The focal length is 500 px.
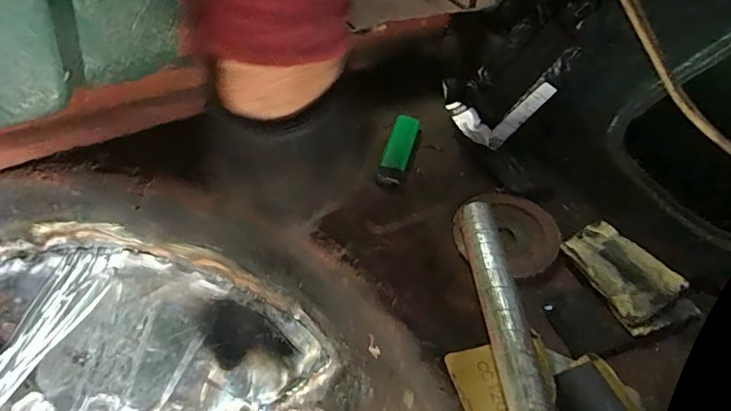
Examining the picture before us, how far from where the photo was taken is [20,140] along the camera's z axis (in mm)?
405

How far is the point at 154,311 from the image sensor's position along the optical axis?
0.474 metres

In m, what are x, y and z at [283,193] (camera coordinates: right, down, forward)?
(-0.068, -0.010, 0.409)

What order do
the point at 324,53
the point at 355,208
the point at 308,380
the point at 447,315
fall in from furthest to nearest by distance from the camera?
1. the point at 308,380
2. the point at 355,208
3. the point at 447,315
4. the point at 324,53

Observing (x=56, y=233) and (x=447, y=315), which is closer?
(x=447, y=315)

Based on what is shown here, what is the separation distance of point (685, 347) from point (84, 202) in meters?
0.498

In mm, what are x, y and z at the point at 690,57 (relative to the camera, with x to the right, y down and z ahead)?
(220, -100, 336)

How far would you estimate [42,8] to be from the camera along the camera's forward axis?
327 mm

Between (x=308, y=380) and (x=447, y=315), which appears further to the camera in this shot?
(x=308, y=380)

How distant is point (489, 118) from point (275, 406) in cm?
31.8

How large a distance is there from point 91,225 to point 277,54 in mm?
331

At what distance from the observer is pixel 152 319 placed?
470 millimetres

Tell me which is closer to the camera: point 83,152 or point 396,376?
point 396,376

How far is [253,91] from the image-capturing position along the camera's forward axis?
0.773ft

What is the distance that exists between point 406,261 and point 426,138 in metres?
0.143

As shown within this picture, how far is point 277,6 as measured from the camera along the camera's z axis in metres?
0.212

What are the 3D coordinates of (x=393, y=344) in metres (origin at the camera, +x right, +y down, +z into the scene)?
(0.020, 0.102, 0.364)

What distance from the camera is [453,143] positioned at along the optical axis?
47.1 cm

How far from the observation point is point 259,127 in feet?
0.804

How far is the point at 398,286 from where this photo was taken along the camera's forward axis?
37.2cm

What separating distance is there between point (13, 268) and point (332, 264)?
319mm

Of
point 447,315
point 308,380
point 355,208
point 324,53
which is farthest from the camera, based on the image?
point 308,380

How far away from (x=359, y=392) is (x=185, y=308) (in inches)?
7.36
